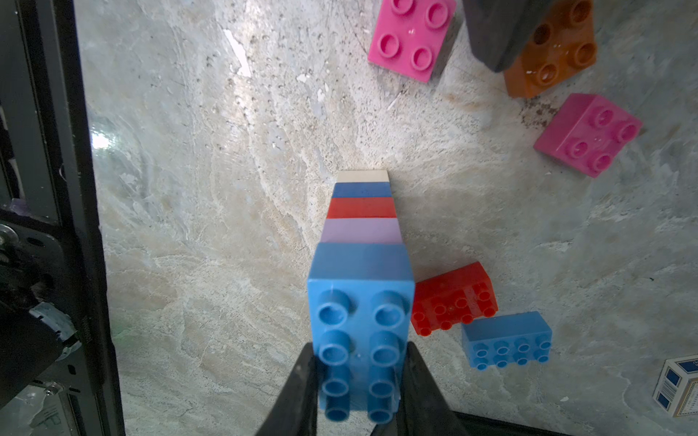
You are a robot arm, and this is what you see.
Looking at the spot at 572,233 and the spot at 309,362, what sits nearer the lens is the spot at 309,362.
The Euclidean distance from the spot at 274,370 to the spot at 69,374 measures 21.7 centimeters.
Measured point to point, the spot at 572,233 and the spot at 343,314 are 18.6 centimeters apart.
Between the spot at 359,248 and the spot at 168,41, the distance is 15.1 centimeters.
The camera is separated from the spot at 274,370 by 26.6 centimeters.
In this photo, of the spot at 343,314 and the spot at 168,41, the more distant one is the spot at 168,41.
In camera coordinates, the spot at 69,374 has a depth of 26.1 centimeters.
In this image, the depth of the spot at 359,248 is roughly 8.9 centimeters.
